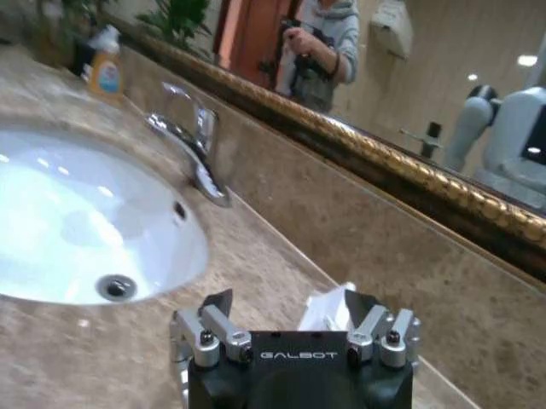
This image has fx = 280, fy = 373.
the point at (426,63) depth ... 232.1 cm
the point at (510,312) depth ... 30.5 cm
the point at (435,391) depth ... 31.7 cm
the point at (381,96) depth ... 250.7 cm
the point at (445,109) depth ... 217.3 cm
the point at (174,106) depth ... 82.8 cm
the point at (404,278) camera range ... 37.8 cm
